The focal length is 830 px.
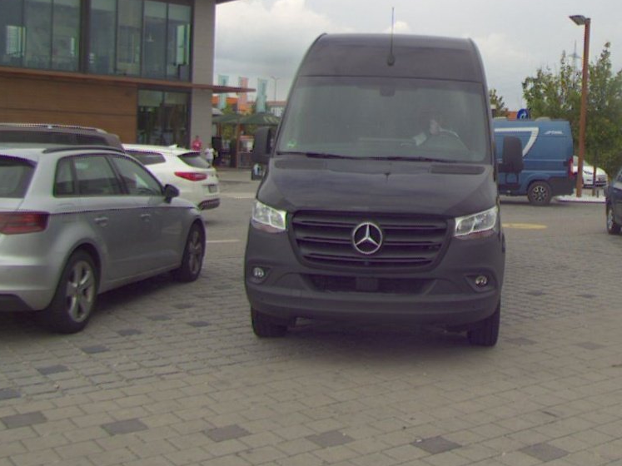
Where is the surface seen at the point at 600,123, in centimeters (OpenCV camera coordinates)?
(973, -352, 2656)

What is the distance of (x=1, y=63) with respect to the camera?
37822 mm

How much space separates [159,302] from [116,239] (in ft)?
2.85

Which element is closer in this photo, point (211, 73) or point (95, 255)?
point (95, 255)

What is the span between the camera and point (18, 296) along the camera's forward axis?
6348mm

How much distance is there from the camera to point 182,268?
9288 mm

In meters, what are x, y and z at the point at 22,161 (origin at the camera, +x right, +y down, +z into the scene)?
(-2.17, -0.55, 6.73)

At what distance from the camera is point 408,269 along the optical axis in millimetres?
5715

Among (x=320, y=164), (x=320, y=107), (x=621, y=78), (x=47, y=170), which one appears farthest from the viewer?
(x=621, y=78)

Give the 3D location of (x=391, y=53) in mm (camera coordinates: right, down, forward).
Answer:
(708, -1511, 7147)

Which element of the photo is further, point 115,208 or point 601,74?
point 601,74

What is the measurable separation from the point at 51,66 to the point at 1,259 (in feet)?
114

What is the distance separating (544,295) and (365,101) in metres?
2.76

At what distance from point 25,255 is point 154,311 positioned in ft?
4.95

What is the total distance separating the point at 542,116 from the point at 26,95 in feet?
79.4

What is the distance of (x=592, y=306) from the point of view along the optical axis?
8005 mm

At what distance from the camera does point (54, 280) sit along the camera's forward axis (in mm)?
6511

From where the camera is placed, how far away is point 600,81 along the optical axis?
2717cm

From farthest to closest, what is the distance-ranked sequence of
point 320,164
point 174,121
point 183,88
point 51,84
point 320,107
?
point 174,121 → point 183,88 → point 51,84 → point 320,107 → point 320,164

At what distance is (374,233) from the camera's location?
5745 mm

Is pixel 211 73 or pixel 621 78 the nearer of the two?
pixel 621 78

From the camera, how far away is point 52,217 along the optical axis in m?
6.58

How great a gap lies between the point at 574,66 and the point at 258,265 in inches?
992
